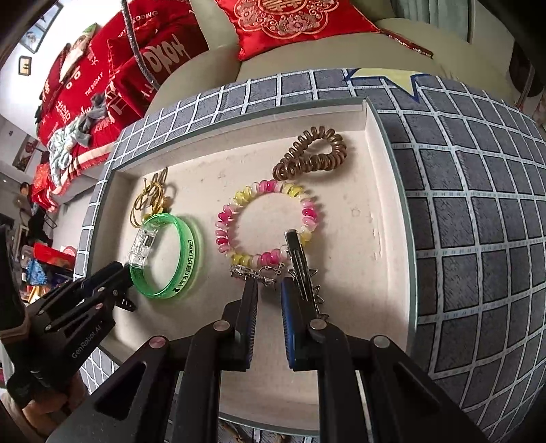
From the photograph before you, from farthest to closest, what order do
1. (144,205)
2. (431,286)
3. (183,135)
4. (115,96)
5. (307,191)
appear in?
(115,96) → (144,205) → (183,135) → (307,191) → (431,286)

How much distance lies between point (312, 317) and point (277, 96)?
0.216 metres

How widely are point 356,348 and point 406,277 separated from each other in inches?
1.86

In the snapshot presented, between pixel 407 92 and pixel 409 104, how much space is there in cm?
2.2

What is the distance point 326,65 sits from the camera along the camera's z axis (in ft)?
1.024

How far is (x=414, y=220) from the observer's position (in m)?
0.117

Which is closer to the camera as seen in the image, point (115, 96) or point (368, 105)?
point (368, 105)

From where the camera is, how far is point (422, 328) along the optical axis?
0.314 feet

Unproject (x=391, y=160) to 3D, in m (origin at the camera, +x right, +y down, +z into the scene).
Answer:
(0.071, -0.041, 0.100)

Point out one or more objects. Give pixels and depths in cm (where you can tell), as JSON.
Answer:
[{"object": "brown spiral hair tie", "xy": [312, 153]}, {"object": "silver charm", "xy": [253, 273]}, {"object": "shallow beige tray", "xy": [375, 218], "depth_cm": 12.5}, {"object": "green plastic bangle", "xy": [186, 252]}, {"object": "grey grid-patterned cloth", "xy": [478, 204]}, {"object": "metal hair clip", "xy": [300, 266], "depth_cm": 12.1}]

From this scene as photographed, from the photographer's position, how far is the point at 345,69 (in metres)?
0.175

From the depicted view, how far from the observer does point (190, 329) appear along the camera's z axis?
14.4 cm

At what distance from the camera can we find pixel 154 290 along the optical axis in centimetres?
16.5

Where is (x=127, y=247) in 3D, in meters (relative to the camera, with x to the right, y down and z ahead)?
(-0.157, 0.017, 0.197)

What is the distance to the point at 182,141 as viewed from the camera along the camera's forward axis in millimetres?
171

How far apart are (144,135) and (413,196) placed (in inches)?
14.27

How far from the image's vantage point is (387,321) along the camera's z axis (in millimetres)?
105

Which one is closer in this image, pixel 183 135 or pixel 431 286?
pixel 431 286
